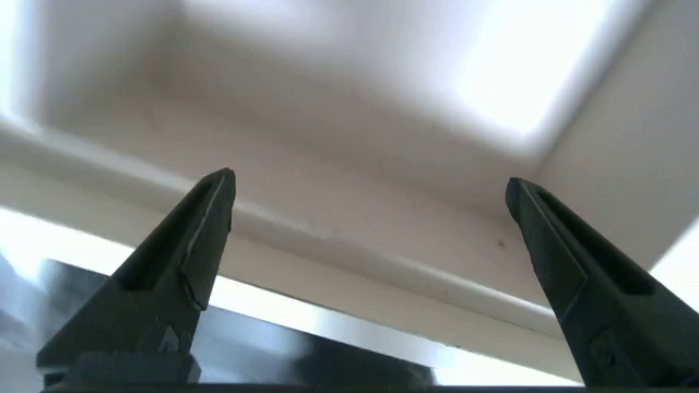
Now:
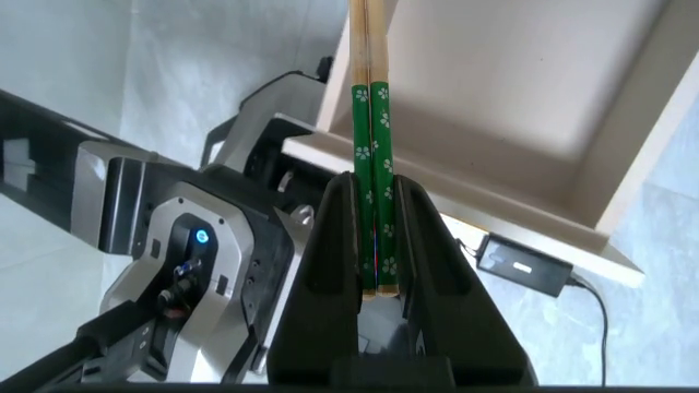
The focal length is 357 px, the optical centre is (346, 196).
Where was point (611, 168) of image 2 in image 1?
[614, 197]
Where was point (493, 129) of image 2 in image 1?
[416, 104]
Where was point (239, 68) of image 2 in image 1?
out of view
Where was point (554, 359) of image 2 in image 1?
hidden
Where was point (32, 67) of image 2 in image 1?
out of view
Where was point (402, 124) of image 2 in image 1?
[258, 88]
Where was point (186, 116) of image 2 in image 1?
out of view
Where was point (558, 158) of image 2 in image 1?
[507, 155]
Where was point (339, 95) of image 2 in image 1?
[43, 25]
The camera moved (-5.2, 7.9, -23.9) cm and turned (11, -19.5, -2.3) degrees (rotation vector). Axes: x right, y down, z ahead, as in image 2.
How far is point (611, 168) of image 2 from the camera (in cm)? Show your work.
In image 1: (614, 197)
Lens distortion: small
Corrected for the turn = (614, 197) rotated by (-11, 19.5, 2.3) degrees = (896, 303)
Disparity in x = 896 - 611 = 285 px
Pixels from centre = 896 - 346 = 550 px
Depth = (focal length * move right - pixels from centre * move ahead) / disparity = (357 * (-5.2) - 550 * (-23.9)) / 285 = (-1856.4 - (-13145)) / 285 = 11288.6 / 285 = 39.6 cm
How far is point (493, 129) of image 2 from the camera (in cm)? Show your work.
In image 1: (416, 104)
Lens distortion: small
Corrected for the turn = (416, 104) rotated by (-11, 19.5, 2.3) degrees = (555, 173)
Disparity in x = 555 - 493 = 62 px
Pixels from centre = 555 - 346 = 209 px
Depth = (focal length * move right - pixels from centre * move ahead) / disparity = (357 * (-5.2) - 209 * (-23.9)) / 62 = (-1856.4 - (-4995.1)) / 62 = 3138.7 / 62 = 50.6 cm
